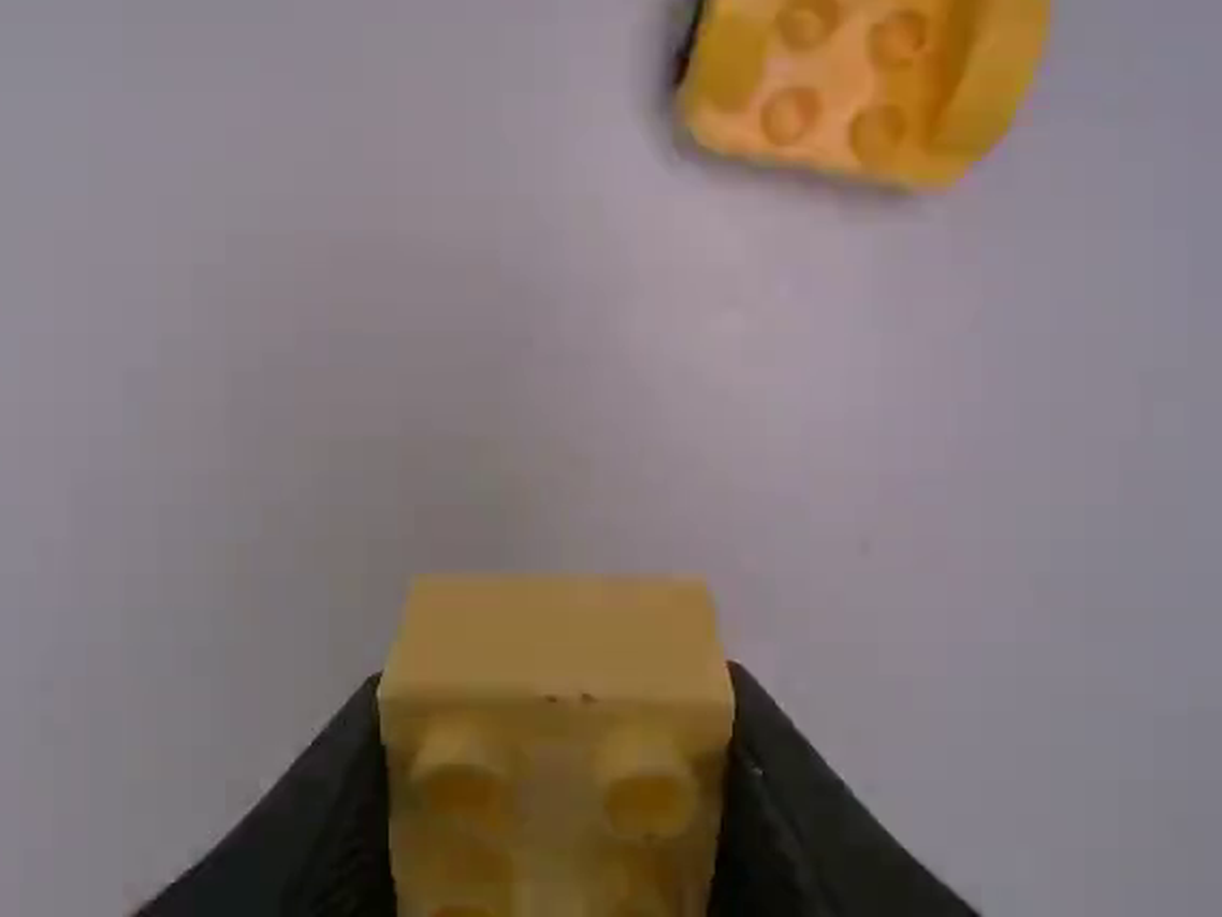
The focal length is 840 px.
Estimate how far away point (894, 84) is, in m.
0.147
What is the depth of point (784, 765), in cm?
6.9
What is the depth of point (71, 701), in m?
0.188
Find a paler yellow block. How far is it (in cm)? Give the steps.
Pixel: (561, 707)
Opposite edges: (385, 747), (724, 747)
Size in the image = 724 − 385 = 339 px
True size ≈ 3.0 cm
Depth = focal length × true size ÷ size in the image = 840 × 3.0 ÷ 339 = 7.4 cm
